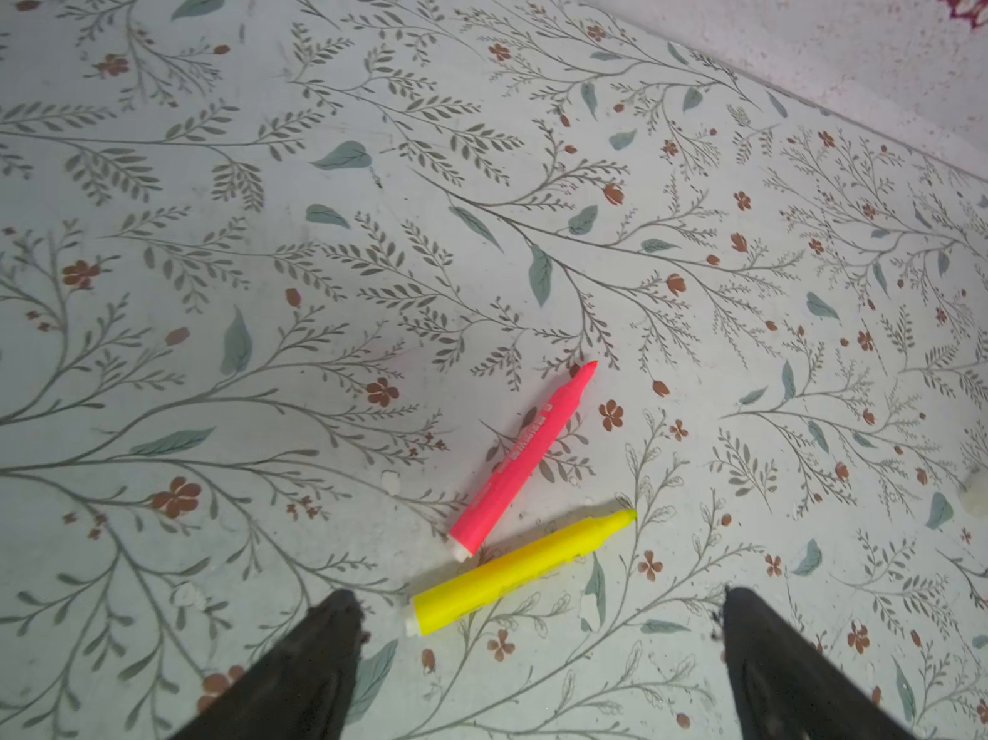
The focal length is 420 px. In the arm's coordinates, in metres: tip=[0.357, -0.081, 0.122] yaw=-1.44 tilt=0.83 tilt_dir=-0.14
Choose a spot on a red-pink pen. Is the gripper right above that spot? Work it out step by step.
Red-pink pen: at (524, 462)
Going straight down, the gripper lands at: (475, 568)
Error right in the image ≈ 0.021 m
Error up in the image ≈ 0.046 m
Image right, in the arm's axes = (cos(yaw), sin(yaw)) = (cos(-1.44), sin(-1.44)) = (0.130, -0.991)
Image up, in the arm's axes = (-sin(yaw), cos(yaw)) = (0.991, 0.130)
Move = error right * image right + error up * image up = 0.021 * (0.130, -0.991) + 0.046 * (0.991, 0.130) = (0.048, -0.015) m
Target = tip + move = (0.357, -0.081) + (0.048, -0.015) = (0.405, -0.096) m
Distance to move = sqrt(0.048^2 + (-0.015)^2) = 0.050 m
Lined up (within 0.02 m)? 0.050 >= 0.02, so no
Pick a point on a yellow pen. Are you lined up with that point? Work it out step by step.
Yellow pen: at (520, 571)
Going straight down, the gripper lands at: (475, 568)
Error right in the image ≈ 0.021 m
Error up in the image ≈ -0.002 m
Image right, in the arm's axes = (cos(yaw), sin(yaw)) = (cos(-1.44), sin(-1.44)) = (0.130, -0.991)
Image up, in the arm's axes = (-sin(yaw), cos(yaw)) = (0.991, 0.130)
Move = error right * image right + error up * image up = 0.021 * (0.130, -0.991) + (-0.002) * (0.991, 0.130) = (0.001, -0.021) m
Target = tip + move = (0.357, -0.081) + (0.001, -0.021) = (0.358, -0.102) m
Distance to move = sqrt(0.001^2 + (-0.021)^2) = 0.021 m
Lined up (within 0.02 m)? 0.021 >= 0.02, so no
